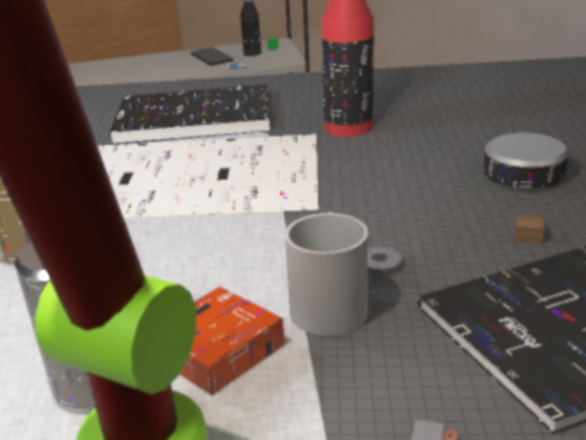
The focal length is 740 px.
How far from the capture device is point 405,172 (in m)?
0.87

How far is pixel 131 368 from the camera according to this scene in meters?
0.39

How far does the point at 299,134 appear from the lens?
0.99 metres

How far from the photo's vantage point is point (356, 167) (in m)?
0.89

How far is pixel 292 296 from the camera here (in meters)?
0.60

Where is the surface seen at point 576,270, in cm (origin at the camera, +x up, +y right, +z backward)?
(-4.4, 24.0, -64.7)

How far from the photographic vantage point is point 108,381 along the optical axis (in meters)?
0.42

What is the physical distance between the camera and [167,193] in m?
0.85

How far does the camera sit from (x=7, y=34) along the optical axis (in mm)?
297

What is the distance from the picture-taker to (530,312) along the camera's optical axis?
59.7 cm
